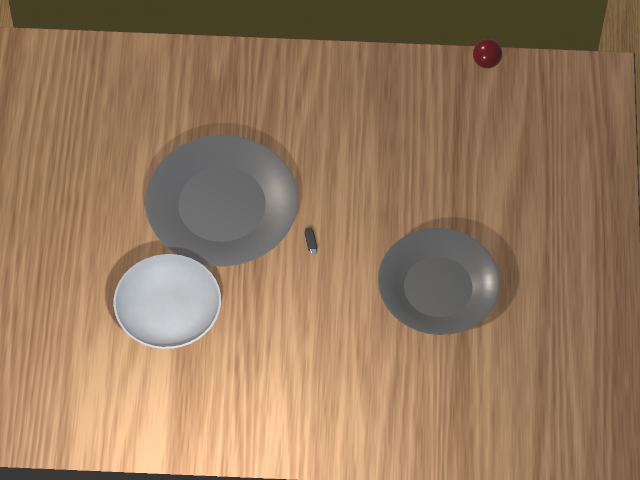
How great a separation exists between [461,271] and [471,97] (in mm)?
290

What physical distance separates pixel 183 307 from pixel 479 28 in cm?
101.1

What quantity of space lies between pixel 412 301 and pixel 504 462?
265 mm

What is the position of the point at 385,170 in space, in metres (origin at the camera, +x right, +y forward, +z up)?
(0.093, 3.161, 0.098)

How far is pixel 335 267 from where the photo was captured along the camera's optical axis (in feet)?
10.111

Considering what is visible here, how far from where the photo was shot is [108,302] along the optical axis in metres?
3.051

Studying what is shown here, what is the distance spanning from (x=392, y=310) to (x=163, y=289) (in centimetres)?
31.5

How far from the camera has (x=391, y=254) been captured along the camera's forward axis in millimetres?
3071

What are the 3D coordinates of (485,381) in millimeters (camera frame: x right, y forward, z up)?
(222, 2997, -190)

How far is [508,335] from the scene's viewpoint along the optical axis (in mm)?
3032

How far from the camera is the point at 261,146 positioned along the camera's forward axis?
3.160 metres

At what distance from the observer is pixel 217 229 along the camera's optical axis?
3.105 meters

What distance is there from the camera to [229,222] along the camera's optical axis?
3.111 m

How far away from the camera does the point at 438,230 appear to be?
3.089 meters
